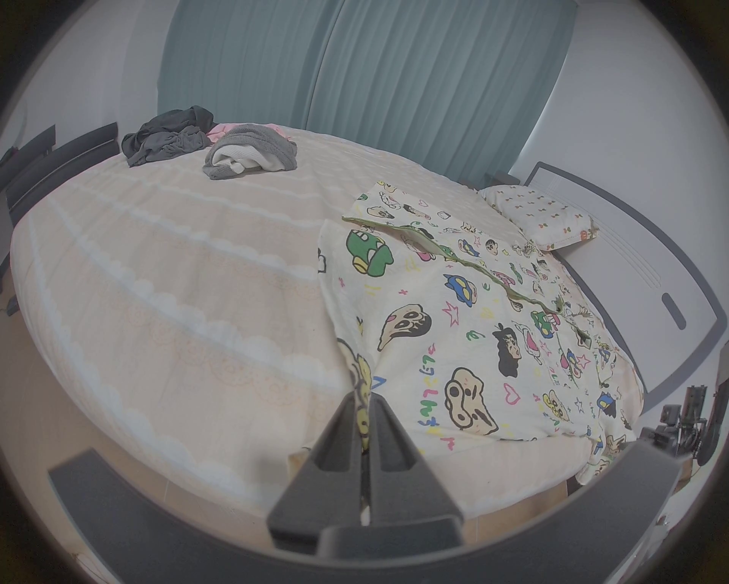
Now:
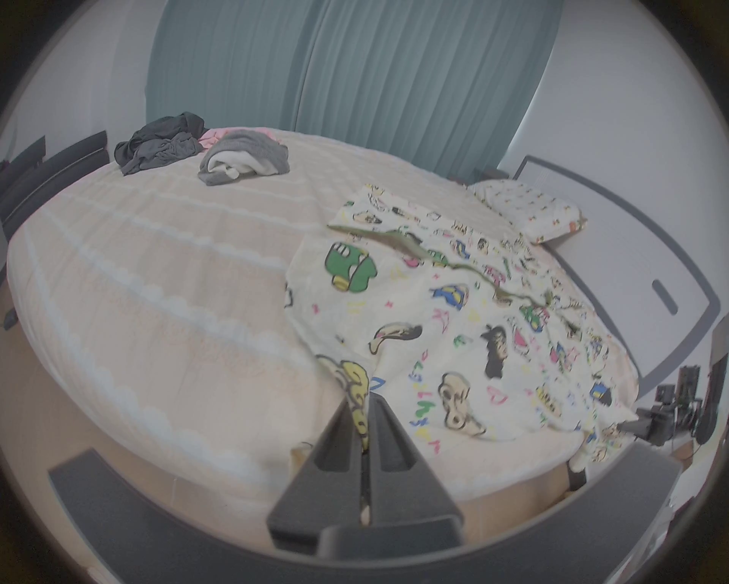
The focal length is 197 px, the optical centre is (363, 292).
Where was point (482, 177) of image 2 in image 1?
[492, 182]
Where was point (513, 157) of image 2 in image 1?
[525, 164]
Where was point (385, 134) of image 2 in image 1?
[396, 135]
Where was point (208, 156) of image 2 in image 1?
[214, 149]
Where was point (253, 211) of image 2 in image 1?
[255, 206]
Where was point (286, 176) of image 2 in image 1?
[292, 173]
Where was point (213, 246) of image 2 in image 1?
[210, 241]
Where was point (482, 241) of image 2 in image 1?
[491, 242]
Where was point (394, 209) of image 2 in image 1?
[405, 206]
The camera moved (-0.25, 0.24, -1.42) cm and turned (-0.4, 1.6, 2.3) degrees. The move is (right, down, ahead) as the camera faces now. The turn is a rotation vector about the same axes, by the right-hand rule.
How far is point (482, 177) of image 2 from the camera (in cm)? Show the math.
In image 1: (492, 182)
Lens distortion: too large to triangulate
Depth by eye ≈ 134.6 cm
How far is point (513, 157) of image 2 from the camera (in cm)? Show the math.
In image 1: (525, 164)
Lens distortion: too large to triangulate
Depth by eye ≈ 111.1 cm
